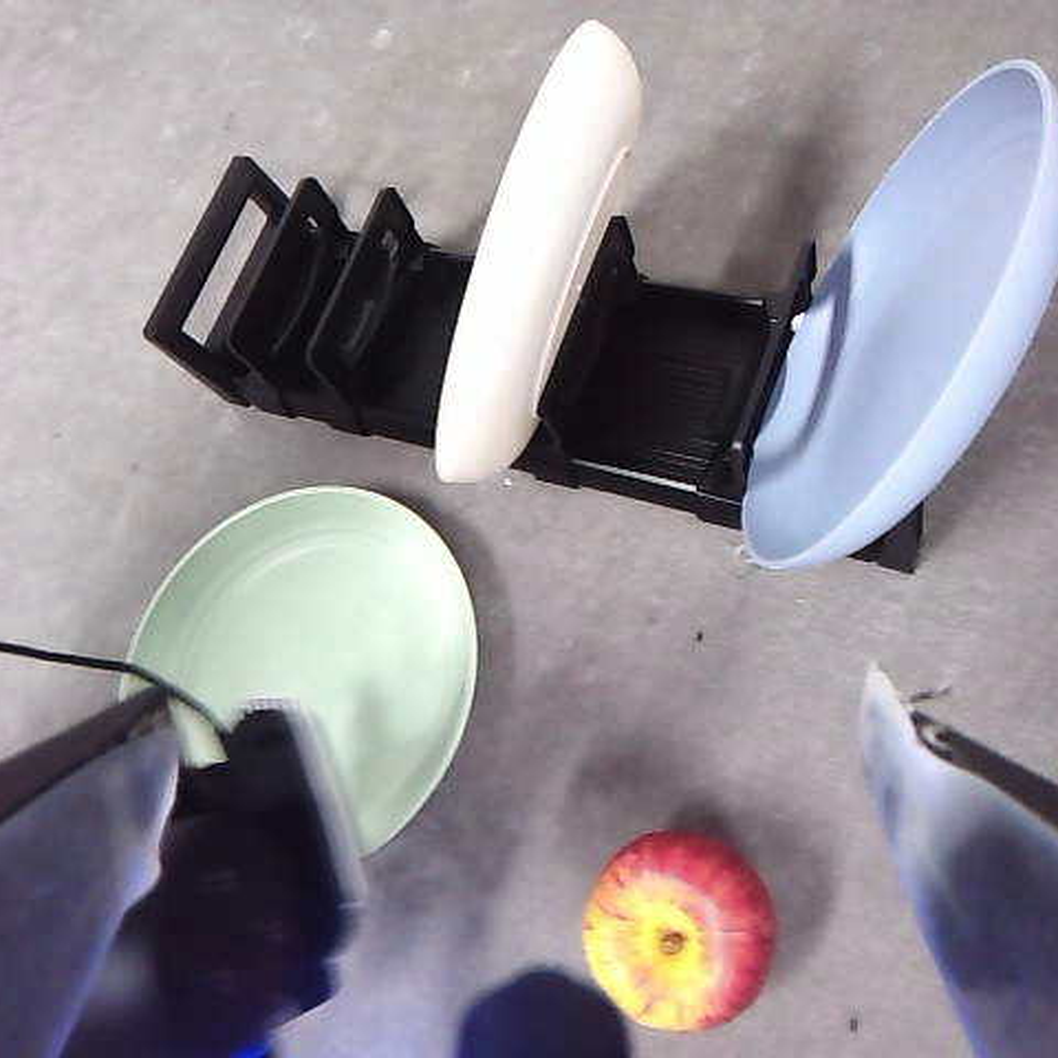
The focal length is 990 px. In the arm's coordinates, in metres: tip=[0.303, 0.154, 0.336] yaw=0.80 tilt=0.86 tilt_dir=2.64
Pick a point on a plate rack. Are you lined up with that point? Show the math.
Plate rack: pixel (380, 331)
Where the gripper would land if lowered straight down: (736, 901)
Gap right in the image ≈ -0.174 m
Gap up in the image ≈ 0.302 m
Image right, in the arm's axes = (cos(yaw), sin(yaw)) = (cos(0.80), sin(0.80)) = (0.697, 0.717)
Image up, in the arm's axes = (-sin(yaw), cos(yaw)) = (-0.717, 0.697)
Move = gap right · image right + gap up · image up = -0.174 · (0.697, 0.717) + 0.302 · (-0.717, 0.697) = (-0.338, 0.086) m
Target = tip + move = (0.303, 0.154) + (-0.338, 0.086) = (-0.035, 0.240) m
Distance to move = √((-0.338)² + 0.086²) = 0.349 m
Lined up (within 0.02 m)? 0.349 ≥ 0.02, so no
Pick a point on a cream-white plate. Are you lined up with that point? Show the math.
Cream-white plate: pixel (543, 245)
Where the gripper would land if lowered straight down: (736, 901)
Gap right in the image ≈ -0.036 m
Gap up in the image ≈ 0.201 m
Image right, in the arm's axes = (cos(yaw), sin(yaw)) = (cos(0.80), sin(0.80)) = (0.697, 0.717)
Image up, in the arm's axes = (-sin(yaw), cos(yaw)) = (-0.717, 0.697)
Move = gap right · image right + gap up · image up = -0.036 · (0.697, 0.717) + 0.201 · (-0.717, 0.697) = (-0.169, 0.114) m
Target = tip + move = (0.303, 0.154) + (-0.169, 0.114) = (0.134, 0.268) m
Distance to move = √((-0.169)² + 0.114²) = 0.204 m
Lined up (within 0.02 m)? 0.204 ≥ 0.02, so no
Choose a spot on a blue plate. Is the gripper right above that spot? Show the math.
Blue plate: pixel (920, 309)
Where the gripper would land if lowered straight down: (736, 901)
Gap right in the image ≈ 0.094 m
Gap up in the image ≈ 0.219 m
Image right, in the arm's axes = (cos(yaw), sin(yaw)) = (cos(0.80), sin(0.80)) = (0.697, 0.717)
Image up, in the arm's axes = (-sin(yaw), cos(yaw)) = (-0.717, 0.697)
Move = gap right · image right + gap up · image up = 0.094 · (0.697, 0.717) + 0.219 · (-0.717, 0.697) = (-0.092, 0.220) m
Target = tip + move = (0.303, 0.154) + (-0.092, 0.220) = (0.211, 0.374) m
Distance to move = √((-0.092)² + 0.220²) = 0.238 m
Lined up (within 0.02 m)? 0.238 ≥ 0.02, so no
